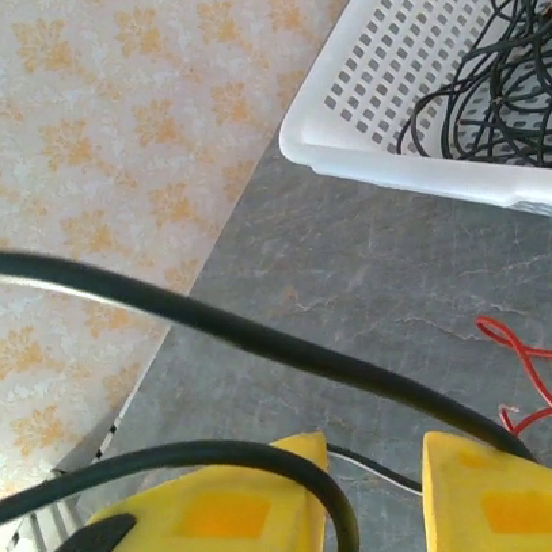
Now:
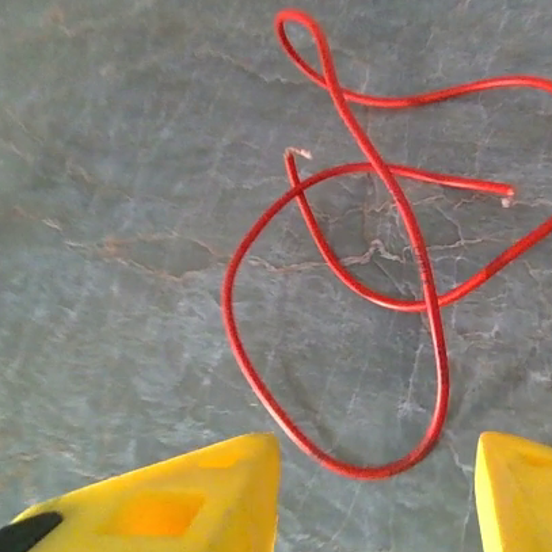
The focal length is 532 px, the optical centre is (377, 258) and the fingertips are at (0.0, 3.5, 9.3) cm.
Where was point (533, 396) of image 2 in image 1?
out of view
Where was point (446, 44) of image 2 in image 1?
out of view
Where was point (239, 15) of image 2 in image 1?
[430, 287]
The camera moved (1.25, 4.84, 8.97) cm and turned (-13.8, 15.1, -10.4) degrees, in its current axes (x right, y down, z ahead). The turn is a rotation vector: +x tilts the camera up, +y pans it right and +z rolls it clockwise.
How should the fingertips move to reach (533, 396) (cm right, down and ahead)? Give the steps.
Same point in image 1: out of view, so can't triangulate
Depth by eye: about 14.5 cm
Right of the camera = (x - centre x) * depth / focal length = (533 - 377) * 14.5 / 532 = 4.3 cm
Down from the camera = (y - centre y) * depth / focal length = (396 - 258) * 14.5 / 532 = 3.8 cm
From the fingertips = (right, down, depth) - fingertips = (4.3, 3.8, 14.5) - (0.0, 3.5, 9.3) = (4.3, 0.3, 5.2) cm
Between the fingers? no
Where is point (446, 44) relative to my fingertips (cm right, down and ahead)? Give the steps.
Same point in image 1: out of view, so can't triangulate
Depth by eye: about 19.8 cm
Right of the camera = (x - centre x) * depth / focal length = (446 - 377) * 19.8 / 532 = 2.6 cm
Down from the camera = (y - centre y) * depth / focal length = (44 - 258) * 19.8 / 532 = -8.0 cm
From the fingertips = (right, down, depth) - fingertips = (2.6, -8.0, 19.8) - (0.0, 3.5, 9.3) = (2.6, -11.5, 10.5) cm
Between the fingers? no
